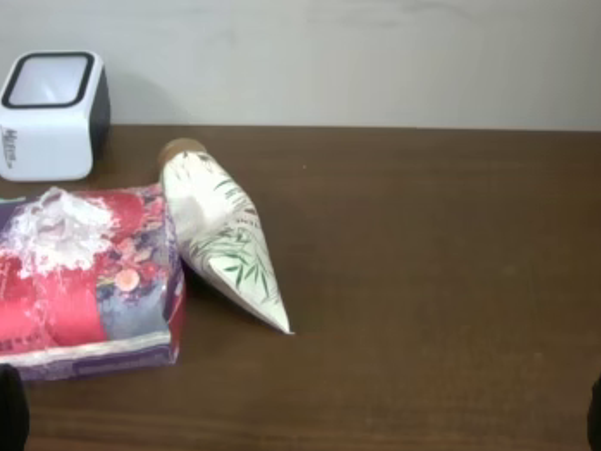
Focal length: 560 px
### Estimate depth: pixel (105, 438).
around 28.6 centimetres

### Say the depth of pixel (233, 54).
around 58.6 centimetres

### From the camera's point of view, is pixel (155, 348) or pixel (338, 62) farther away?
pixel (338, 62)

